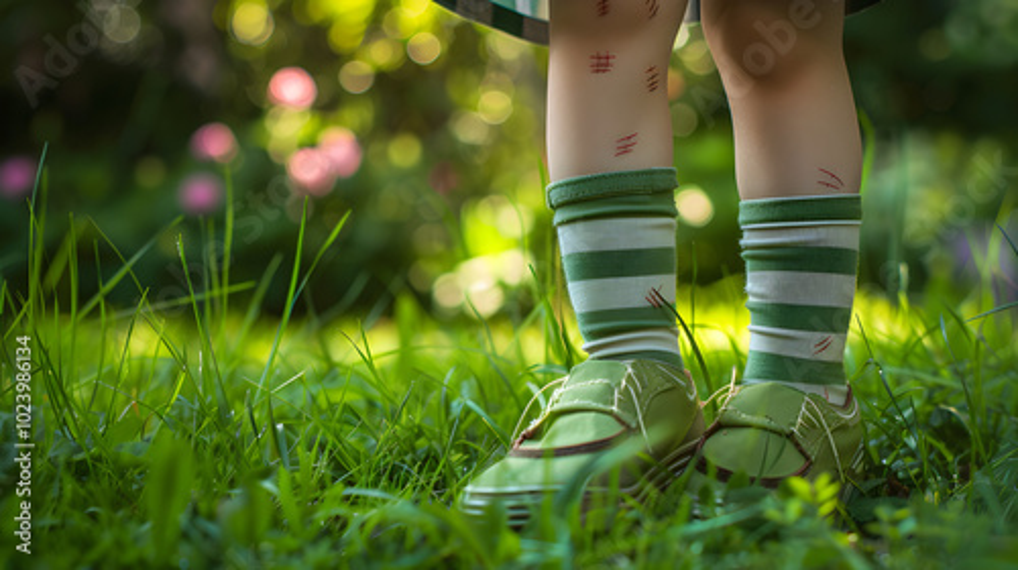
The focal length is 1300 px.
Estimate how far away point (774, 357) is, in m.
0.828
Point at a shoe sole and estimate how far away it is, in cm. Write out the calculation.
Pixel: (540, 495)
Edges: (463, 511), (689, 465)
Span in pixels = √((689 − 463)² + (511 − 465)²) = 231 px
Physical span ≈ 12.6 cm
Depth = focal length × physical span / span in pixels = 1300 × 12.6 / 231 = 70.9 cm
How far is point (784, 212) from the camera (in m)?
0.831
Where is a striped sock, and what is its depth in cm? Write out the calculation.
Pixel: (801, 290)
Edges: (801, 198), (801, 389)
Span in pixels = 389 − 198 = 191 px
Physical span ≈ 12.1 cm
Depth = focal length × physical span / span in pixels = 1300 × 12.1 / 191 = 82.4 cm
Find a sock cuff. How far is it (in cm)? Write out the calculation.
Pixel: (613, 196)
Edges: (548, 202), (676, 186)
Span in pixels = √((676 − 548)² + (202 − 186)²) = 129 px
Physical span ≈ 7.8 cm
Depth = focal length × physical span / span in pixels = 1300 × 7.8 / 129 = 78.6 cm
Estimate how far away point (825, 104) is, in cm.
83.9
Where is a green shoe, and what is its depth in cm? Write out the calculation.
Pixel: (597, 438)
Edges: (461, 503), (695, 391)
Span in pixels = √((695 − 461)² + (503 − 391)²) = 259 px
Physical span ≈ 15.0 cm
Depth = focal length × physical span / span in pixels = 1300 × 15.0 / 259 = 75.3 cm
